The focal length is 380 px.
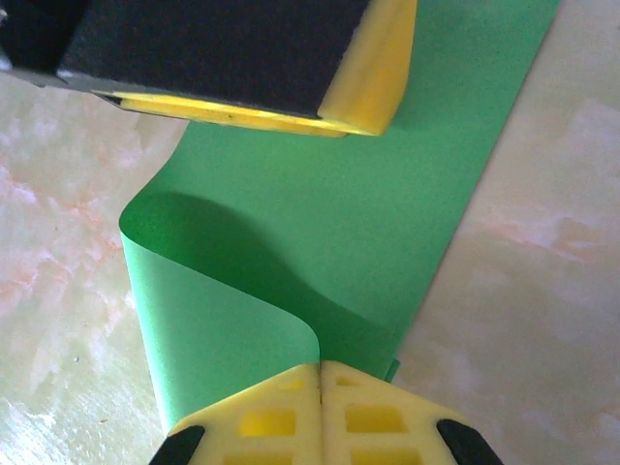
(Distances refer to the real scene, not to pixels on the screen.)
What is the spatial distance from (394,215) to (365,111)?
3.7cm

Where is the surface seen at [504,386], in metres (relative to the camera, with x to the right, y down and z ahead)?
(0.046, 0.037, 0.090)

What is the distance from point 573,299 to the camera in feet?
0.284

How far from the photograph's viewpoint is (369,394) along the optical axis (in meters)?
0.073

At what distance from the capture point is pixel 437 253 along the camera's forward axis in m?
0.099

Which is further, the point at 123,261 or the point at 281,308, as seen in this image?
the point at 123,261

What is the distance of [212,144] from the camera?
127 millimetres

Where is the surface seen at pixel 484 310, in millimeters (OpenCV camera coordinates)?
(43, 19, 93)

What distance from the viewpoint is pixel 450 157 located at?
101 mm

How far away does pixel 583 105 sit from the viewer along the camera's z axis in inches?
3.57

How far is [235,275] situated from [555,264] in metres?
0.085

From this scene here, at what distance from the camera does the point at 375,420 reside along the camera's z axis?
0.073 metres

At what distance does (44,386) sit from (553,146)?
19.3 centimetres

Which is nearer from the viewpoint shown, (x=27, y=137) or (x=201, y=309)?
(x=201, y=309)

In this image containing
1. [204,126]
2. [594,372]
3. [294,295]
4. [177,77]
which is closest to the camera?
[177,77]

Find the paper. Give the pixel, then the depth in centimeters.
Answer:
(387, 194), 10.5 centimeters

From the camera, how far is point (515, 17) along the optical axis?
9.9cm
